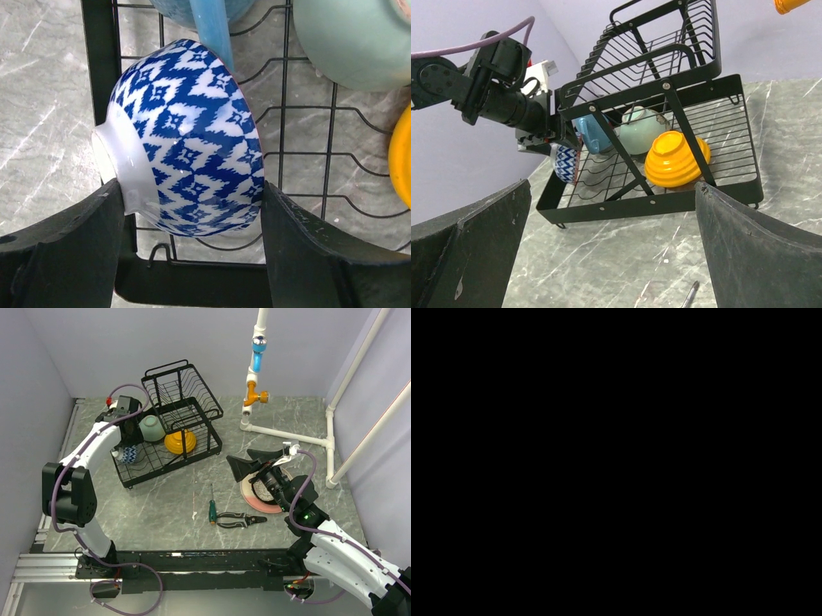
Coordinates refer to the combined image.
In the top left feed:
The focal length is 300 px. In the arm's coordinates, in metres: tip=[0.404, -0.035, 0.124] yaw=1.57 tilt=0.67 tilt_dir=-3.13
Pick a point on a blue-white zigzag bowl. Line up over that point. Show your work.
Blue-white zigzag bowl: pixel (189, 133)
Where the gripper would land: (197, 187)
Error right in the picture ~ -0.002 m
Error up in the picture ~ 0.030 m
Picture right, in the arm's axes = (cos(yaw), sin(yaw)) = (cos(1.57), sin(1.57)) = (0.001, 1.000)
Picture up, in the arm's axes = (-sin(yaw), cos(yaw)) = (-1.000, 0.001)
Move = error right * picture right + error up * picture up = -0.002 * (0.001, 1.000) + 0.030 * (-1.000, 0.001) = (-0.030, -0.002) m
Goal = tip + move = (0.404, -0.035) + (-0.030, -0.002) = (0.374, -0.037) m
Distance to move = sqrt((-0.030)**2 + (-0.002)**2) = 0.030 m
Lined up before the move (within 0.02 m)? 0.030 >= 0.02, so no
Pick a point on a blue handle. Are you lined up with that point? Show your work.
Blue handle: pixel (210, 23)
Where the gripper would land: (197, 187)
Error right in the picture ~ 0.006 m
Error up in the picture ~ 0.077 m
Picture right, in the arm's axes = (cos(yaw), sin(yaw)) = (cos(1.57), sin(1.57)) = (0.001, 1.000)
Picture up, in the arm's axes = (-sin(yaw), cos(yaw)) = (-1.000, 0.001)
Move = error right * picture right + error up * picture up = 0.006 * (0.001, 1.000) + 0.077 * (-1.000, 0.001) = (-0.077, 0.006) m
Goal = tip + move = (0.404, -0.035) + (-0.077, 0.006) = (0.327, -0.029) m
Distance to move = sqrt((-0.077)**2 + 0.006**2) = 0.077 m
Lined up (within 0.02 m)? 0.077 >= 0.02, so no
